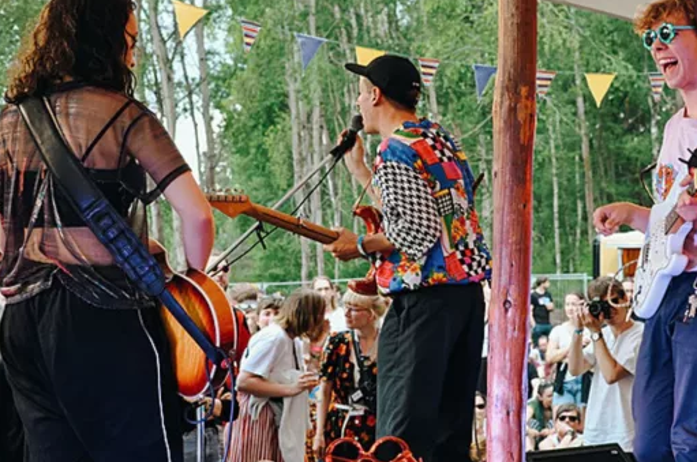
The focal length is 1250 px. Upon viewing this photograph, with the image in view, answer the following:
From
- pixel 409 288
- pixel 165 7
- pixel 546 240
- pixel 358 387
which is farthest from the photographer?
pixel 546 240

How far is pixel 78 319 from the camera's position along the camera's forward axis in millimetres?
2876

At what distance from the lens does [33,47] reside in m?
3.07

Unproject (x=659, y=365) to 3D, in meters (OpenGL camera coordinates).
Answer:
(0.88, -0.38, -3.55)

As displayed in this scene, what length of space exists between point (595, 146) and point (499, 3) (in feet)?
98.1

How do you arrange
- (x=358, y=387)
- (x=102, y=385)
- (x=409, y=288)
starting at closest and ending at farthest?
(x=102, y=385) < (x=409, y=288) < (x=358, y=387)

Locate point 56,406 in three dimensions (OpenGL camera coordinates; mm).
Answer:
(-678, -409, -2934)

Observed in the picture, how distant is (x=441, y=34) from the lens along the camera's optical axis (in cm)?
3254

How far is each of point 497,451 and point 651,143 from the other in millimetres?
30029

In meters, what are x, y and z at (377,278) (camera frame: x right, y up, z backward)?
(0.10, -0.16, -4.25)

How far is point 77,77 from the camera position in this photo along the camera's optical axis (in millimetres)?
3005

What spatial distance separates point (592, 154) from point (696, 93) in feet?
104

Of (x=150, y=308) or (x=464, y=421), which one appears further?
(x=464, y=421)

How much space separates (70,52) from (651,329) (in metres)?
1.79

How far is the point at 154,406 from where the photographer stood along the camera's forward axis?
2895mm

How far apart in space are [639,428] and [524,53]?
6.21ft

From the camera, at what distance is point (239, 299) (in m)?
10.5

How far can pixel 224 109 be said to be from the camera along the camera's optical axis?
31.8 m

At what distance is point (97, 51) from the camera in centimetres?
304

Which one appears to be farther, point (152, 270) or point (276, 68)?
point (276, 68)

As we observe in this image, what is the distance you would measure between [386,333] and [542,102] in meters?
29.2

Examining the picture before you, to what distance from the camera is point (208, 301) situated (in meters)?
2.97

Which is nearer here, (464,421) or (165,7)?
(464,421)
